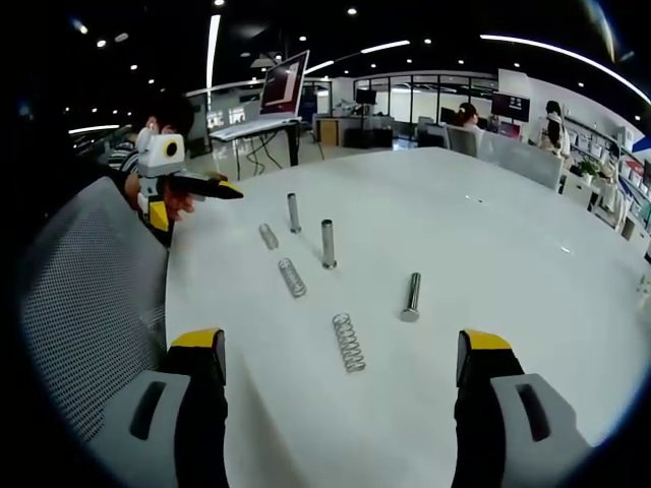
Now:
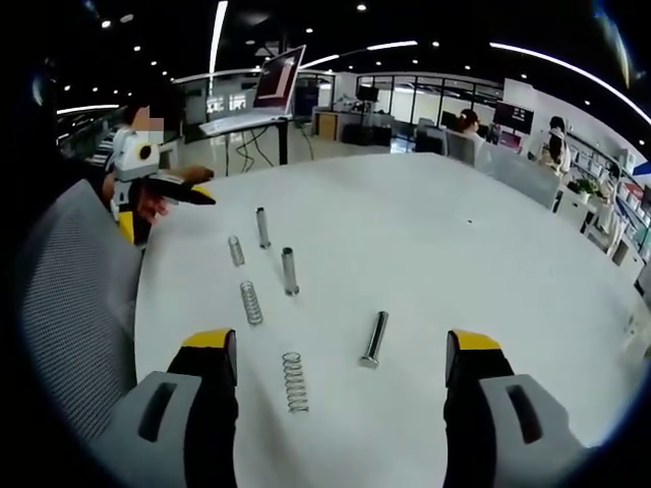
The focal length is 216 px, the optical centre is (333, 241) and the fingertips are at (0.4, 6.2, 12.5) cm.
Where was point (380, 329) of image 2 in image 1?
[416, 286]
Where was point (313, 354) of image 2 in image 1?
[359, 314]
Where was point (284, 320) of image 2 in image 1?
[326, 290]
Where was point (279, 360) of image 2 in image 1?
[329, 323]
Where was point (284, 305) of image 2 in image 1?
[324, 277]
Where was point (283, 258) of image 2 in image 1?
[323, 229]
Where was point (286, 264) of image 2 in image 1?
[325, 236]
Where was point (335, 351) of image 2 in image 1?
[378, 310]
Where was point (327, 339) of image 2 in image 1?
[369, 300]
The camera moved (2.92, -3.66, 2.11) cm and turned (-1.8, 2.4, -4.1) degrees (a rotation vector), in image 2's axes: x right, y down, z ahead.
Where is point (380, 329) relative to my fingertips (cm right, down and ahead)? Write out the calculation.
Same point in image 1: (416, 286)
Lens distortion: small
Corrected for the turn = (416, 286) rotated by (1.8, -2.4, 4.1) degrees = (402, 284)
Parallax in y = 284 - 329 = -45 px
Pixels from centre = 284 - 241 = 43 px
Depth = (focal length * move down - pixels from centre * move ahead) / parallax = (216 * (-3.66) - 43 * 2.11) / (-45) = (-790.56 - 90.73) / (-45) = -881.29 / (-45) = 19.6 cm
Right of the camera ≈ 4.7 cm
Down from the camera ≈ 8.6 cm
Offset = (right, down, depth) - fingertips = (4.7, 8.6, 19.6) - (0.4, 6.2, 12.5) = (4.3, 2.4, 7.1) cm
If I closed now, would that point be between the fingertips? no
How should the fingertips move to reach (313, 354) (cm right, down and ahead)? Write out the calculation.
Same point in image 1: (359, 314)
Lens distortion: too large to triangulate
Estimated depth ≈ 17.4 cm
Right of the camera ≈ -1.8 cm
Down from the camera ≈ 10.2 cm
Offset = (right, down, depth) - fingertips = (-1.8, 10.2, 17.4) - (0.4, 6.2, 12.5) = (-2.2, 4.0, 4.9) cm
If I closed now, would that point be between the fingertips? no
